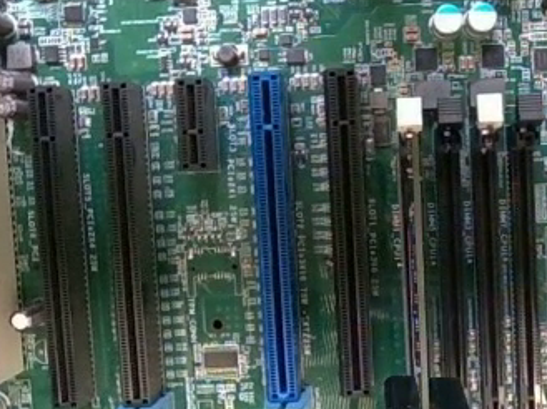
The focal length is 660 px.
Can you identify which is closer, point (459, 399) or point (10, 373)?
point (459, 399)

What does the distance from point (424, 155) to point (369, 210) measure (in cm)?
2.2

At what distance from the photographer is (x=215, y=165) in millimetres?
189

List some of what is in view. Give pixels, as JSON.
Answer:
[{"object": "ram", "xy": [418, 280]}]

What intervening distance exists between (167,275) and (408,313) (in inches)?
2.78

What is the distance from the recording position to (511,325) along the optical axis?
0.178 meters

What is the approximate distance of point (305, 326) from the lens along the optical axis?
190 millimetres

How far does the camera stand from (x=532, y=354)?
0.176m

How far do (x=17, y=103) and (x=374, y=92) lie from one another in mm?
98

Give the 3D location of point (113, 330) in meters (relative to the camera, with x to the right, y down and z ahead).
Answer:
(-0.046, 0.037, 0.198)

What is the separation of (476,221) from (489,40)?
5.1cm

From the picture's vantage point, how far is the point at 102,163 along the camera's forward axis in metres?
0.197

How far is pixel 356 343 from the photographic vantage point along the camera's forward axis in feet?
0.588

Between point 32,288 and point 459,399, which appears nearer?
point 459,399

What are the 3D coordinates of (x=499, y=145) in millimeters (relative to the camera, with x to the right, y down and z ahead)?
(63, -16, 175)

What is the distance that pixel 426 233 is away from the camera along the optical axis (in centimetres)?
18.2

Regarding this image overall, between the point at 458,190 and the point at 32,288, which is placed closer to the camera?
the point at 458,190

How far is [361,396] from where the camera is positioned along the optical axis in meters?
0.180
